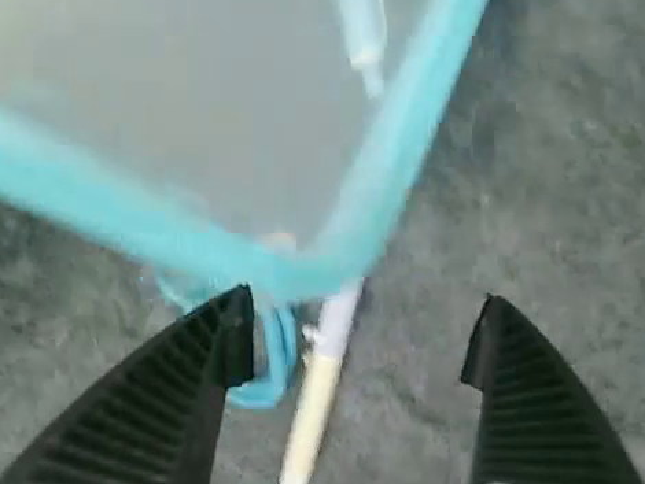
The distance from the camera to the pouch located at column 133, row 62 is two hundred thirteen millimetres.
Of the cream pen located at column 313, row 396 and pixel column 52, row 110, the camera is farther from the cream pen located at column 313, row 396.
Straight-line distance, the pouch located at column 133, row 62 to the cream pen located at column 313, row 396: one hundred forty-six millimetres.
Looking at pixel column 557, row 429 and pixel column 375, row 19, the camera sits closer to pixel column 557, row 429.
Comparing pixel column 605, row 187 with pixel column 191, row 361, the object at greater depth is pixel column 605, row 187.
